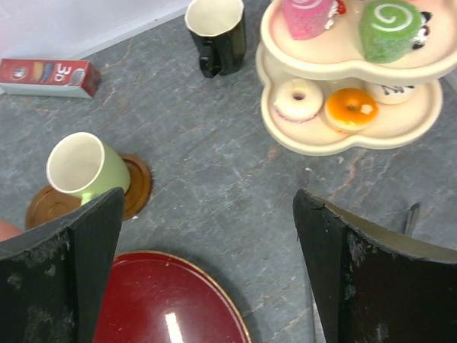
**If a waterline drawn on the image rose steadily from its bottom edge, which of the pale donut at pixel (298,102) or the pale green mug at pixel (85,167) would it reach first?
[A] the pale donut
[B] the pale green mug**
B

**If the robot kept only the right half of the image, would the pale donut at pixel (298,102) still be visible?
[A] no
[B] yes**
B

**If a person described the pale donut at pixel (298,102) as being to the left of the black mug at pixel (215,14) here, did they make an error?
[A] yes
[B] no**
A

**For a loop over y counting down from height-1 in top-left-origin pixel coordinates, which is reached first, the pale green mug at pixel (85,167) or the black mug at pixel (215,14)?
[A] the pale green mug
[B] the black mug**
A

